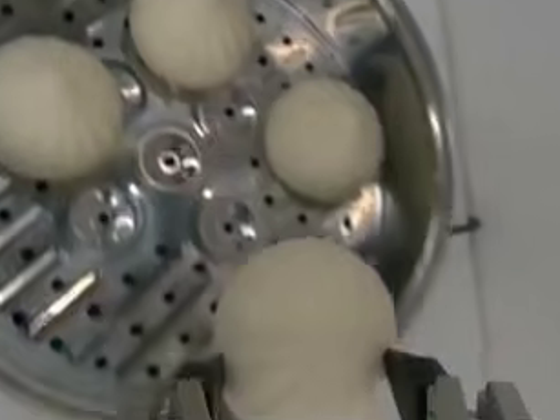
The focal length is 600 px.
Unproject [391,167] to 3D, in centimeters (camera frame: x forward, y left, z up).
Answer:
(37.3, -6.9, 2.6)

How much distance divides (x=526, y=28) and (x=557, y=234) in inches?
7.43

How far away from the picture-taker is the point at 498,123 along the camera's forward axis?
1.893 ft

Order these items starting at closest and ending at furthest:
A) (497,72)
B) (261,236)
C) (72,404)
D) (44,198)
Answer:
(72,404) → (44,198) → (261,236) → (497,72)

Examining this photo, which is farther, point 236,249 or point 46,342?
point 236,249

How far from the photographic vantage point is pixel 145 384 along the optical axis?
0.316 metres

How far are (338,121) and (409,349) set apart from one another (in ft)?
0.872

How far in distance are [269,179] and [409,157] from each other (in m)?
0.086

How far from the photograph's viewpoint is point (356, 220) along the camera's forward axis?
1.226 ft

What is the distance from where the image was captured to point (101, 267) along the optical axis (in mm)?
326

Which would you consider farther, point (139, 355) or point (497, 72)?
point (497, 72)

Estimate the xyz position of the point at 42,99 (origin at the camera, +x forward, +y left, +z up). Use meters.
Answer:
(0.295, 0.116, 0.054)

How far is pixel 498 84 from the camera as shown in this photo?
57.7 cm

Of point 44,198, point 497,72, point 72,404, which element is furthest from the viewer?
point 497,72

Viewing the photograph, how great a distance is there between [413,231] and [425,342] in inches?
9.38

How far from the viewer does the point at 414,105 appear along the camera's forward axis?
0.361 m

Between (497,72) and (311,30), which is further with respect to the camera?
(497,72)

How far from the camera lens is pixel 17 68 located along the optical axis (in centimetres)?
29.7

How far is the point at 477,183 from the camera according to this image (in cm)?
60.0

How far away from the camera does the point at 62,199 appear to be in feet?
1.074

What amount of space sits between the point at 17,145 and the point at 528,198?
432mm

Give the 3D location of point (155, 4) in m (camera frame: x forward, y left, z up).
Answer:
(0.339, 0.069, 0.114)

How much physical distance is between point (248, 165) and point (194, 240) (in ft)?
0.194
